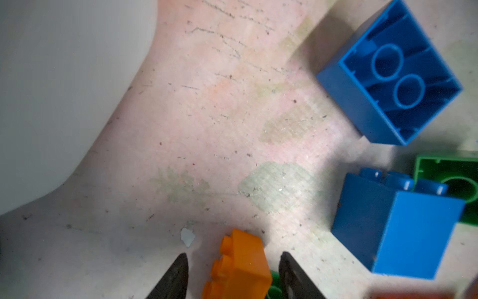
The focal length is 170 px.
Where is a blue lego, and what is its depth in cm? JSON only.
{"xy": [394, 225], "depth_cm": 7.4}
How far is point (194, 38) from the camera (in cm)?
8.5
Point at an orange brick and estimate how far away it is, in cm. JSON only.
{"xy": [241, 276], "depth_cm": 7.7}
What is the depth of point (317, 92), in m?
0.09
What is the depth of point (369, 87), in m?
0.08
